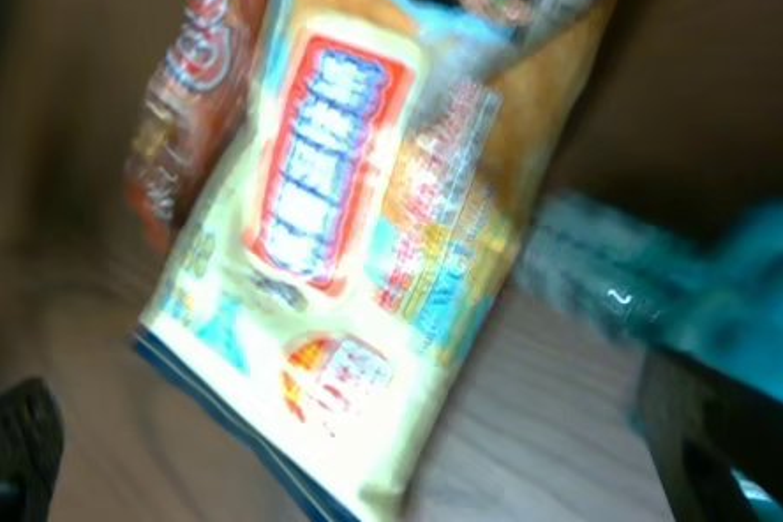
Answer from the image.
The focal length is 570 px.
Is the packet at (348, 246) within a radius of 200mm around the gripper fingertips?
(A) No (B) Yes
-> (B) Yes
